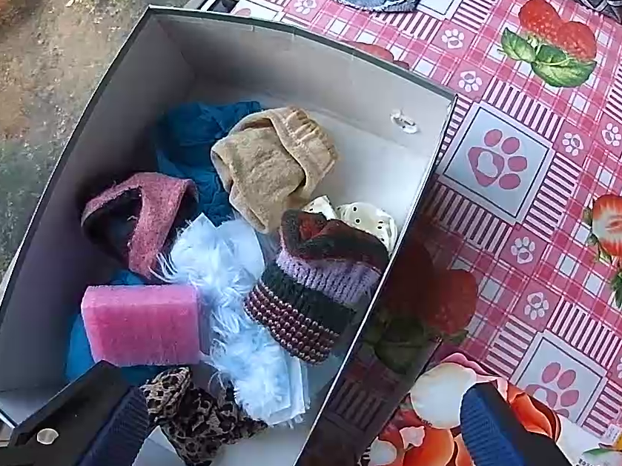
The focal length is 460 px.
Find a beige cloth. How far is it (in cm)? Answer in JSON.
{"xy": [276, 165], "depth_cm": 26.9}
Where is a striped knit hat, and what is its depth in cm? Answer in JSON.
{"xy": [317, 287], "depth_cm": 22.7}
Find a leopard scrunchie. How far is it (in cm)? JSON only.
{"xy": [199, 421], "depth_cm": 26.0}
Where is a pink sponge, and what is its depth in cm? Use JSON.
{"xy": [141, 324], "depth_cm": 24.9}
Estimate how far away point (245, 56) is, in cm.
28.9
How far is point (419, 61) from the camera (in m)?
0.311
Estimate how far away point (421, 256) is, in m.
0.301
